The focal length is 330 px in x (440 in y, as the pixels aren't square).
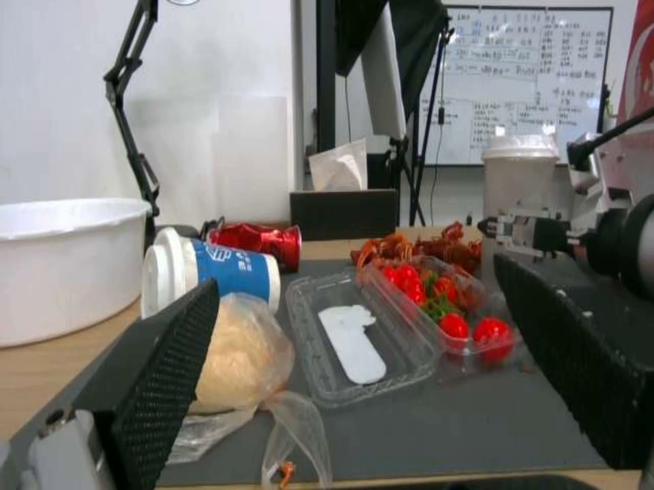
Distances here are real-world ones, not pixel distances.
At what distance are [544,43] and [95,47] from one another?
281.3cm

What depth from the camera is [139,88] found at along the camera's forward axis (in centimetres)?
74.4

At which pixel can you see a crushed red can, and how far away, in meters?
[259,241], 0.491 meters

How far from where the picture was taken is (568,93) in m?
2.489

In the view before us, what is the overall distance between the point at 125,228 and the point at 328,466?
316 mm

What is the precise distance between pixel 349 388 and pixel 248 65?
652 mm

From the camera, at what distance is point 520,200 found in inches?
15.73

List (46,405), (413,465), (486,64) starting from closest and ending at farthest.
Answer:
(413,465) → (46,405) → (486,64)

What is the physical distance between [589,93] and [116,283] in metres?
3.221

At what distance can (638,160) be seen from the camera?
1.366 ft

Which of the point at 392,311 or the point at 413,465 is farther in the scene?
the point at 392,311

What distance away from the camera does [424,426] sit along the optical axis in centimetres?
23.1

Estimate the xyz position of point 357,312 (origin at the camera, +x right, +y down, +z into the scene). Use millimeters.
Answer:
(37, 56, 374)

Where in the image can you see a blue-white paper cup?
(218, 268)

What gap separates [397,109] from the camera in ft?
4.039

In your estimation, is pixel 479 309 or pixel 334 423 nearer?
pixel 334 423

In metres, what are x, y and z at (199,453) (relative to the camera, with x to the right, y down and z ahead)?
(-0.080, 0.099, 0.211)

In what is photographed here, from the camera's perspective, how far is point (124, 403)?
6.7cm

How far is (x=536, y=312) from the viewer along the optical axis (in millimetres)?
98
